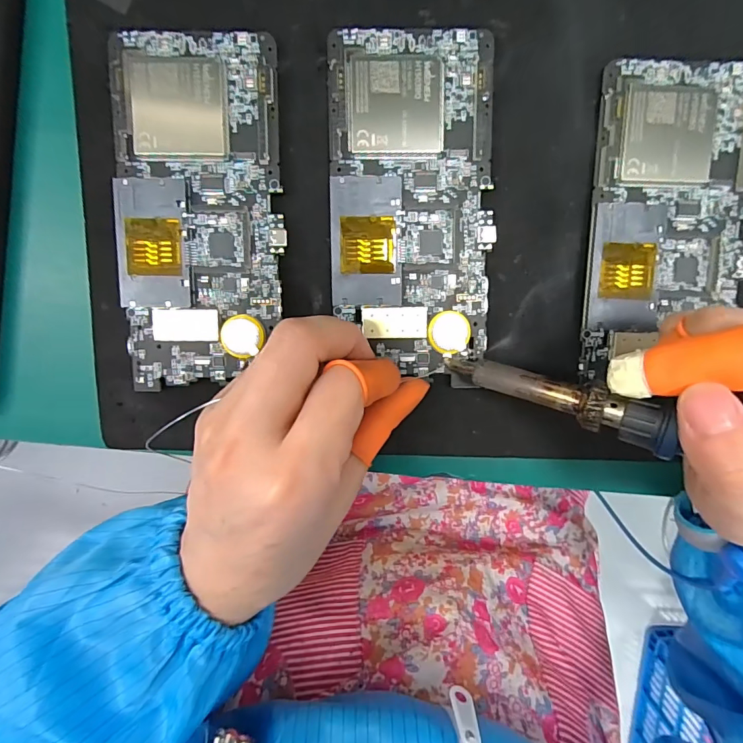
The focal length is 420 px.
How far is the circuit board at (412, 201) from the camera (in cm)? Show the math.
Endpoints: (410, 28), (410, 375)
True size ≈ 15.7 cm
Apparent size = 375 - 28 = 347 px
Depth = focal length × true size / apparent size = 420 × 15.7 / 347 = 19.0 cm
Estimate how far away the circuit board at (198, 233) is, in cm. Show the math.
Endpoints: (188, 33), (209, 381)
True size ≈ 15.8 cm
Apparent size = √((209 - 188)² + (381 - 33)²) = 349 px
Depth = focal length × true size / apparent size = 420 × 15.8 / 349 = 19.0 cm
